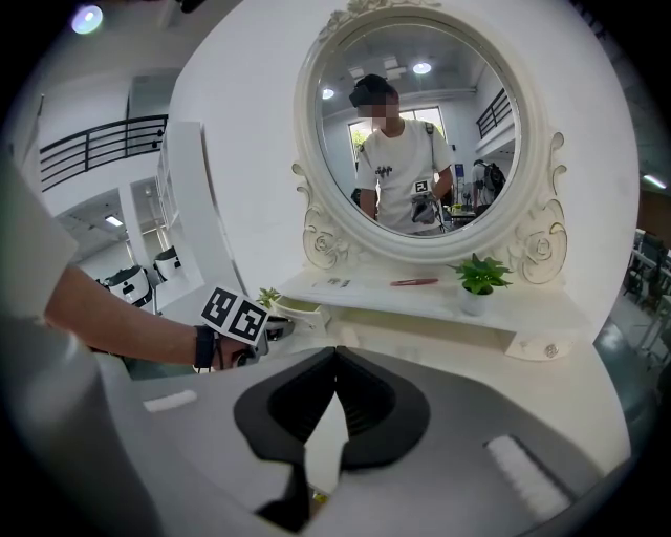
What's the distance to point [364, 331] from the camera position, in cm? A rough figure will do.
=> 35 cm
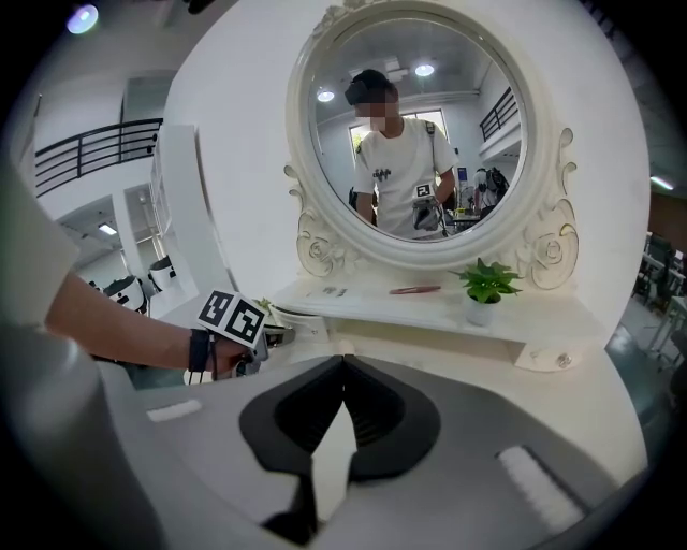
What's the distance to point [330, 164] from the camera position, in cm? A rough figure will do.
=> 33 cm
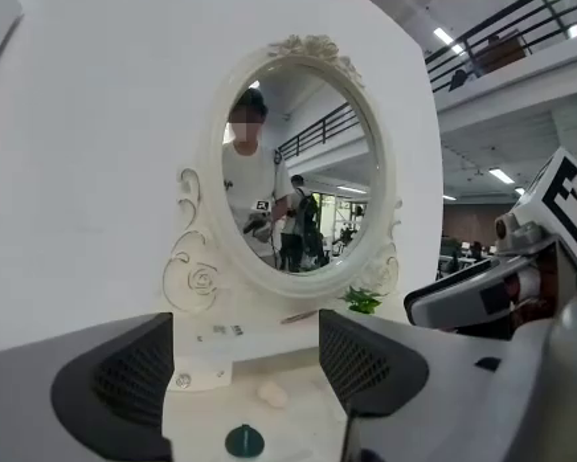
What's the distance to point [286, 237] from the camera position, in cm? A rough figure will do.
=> 50 cm
